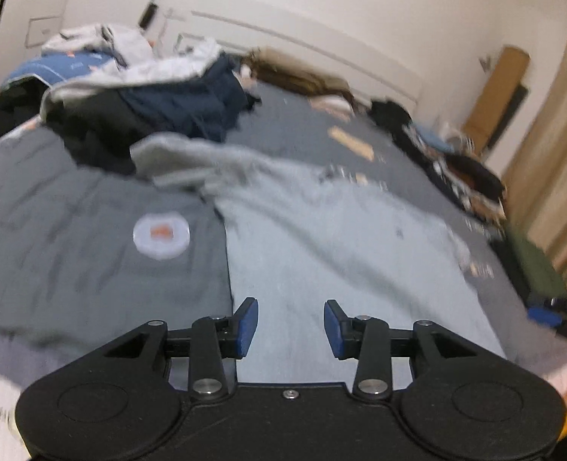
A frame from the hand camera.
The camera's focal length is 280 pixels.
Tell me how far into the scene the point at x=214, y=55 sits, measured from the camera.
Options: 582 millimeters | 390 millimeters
582 millimeters

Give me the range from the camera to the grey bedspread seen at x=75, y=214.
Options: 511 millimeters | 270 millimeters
270 millimeters

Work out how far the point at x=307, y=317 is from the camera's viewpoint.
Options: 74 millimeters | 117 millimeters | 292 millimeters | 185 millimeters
292 millimeters

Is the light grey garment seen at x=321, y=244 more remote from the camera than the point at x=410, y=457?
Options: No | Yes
Yes

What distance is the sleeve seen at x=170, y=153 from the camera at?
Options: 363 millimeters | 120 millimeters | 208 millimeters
363 millimeters

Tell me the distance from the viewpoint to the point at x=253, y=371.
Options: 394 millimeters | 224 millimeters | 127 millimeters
224 millimeters

